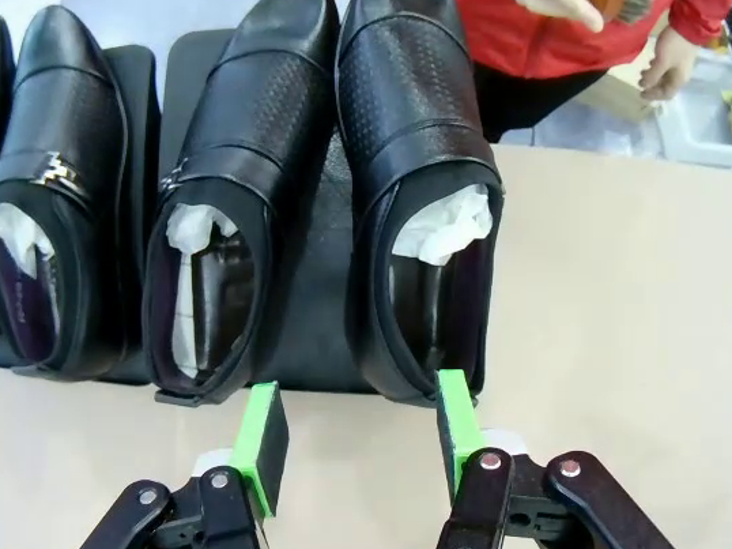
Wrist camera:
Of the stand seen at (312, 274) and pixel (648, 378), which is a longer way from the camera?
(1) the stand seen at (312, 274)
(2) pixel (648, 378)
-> 2
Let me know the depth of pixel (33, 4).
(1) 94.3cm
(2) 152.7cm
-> 2
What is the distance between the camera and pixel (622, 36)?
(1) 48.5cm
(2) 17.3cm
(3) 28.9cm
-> 1
